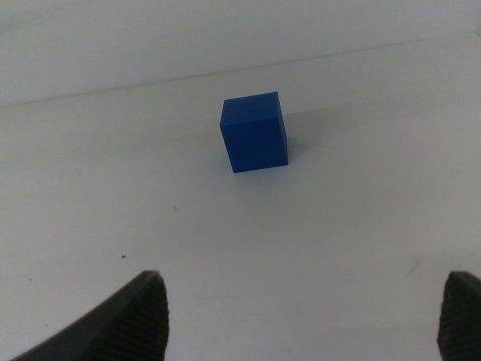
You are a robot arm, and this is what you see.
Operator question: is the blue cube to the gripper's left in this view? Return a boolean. True
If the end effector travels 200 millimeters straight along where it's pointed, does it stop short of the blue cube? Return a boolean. True
